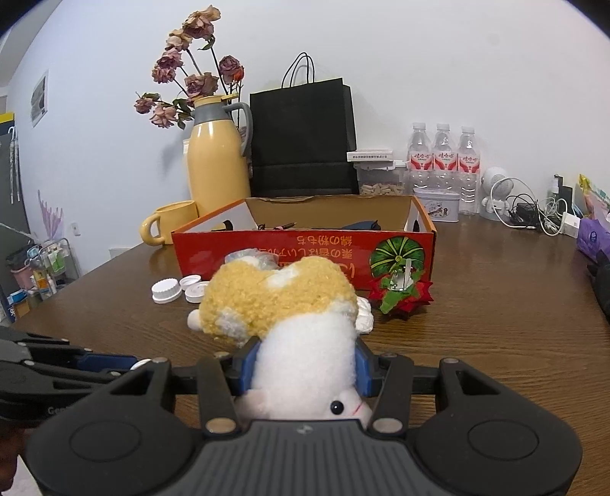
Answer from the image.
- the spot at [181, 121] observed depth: 621 millimeters
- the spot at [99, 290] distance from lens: 378 millimeters
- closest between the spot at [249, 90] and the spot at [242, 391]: the spot at [242, 391]
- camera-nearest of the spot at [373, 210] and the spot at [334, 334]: the spot at [334, 334]
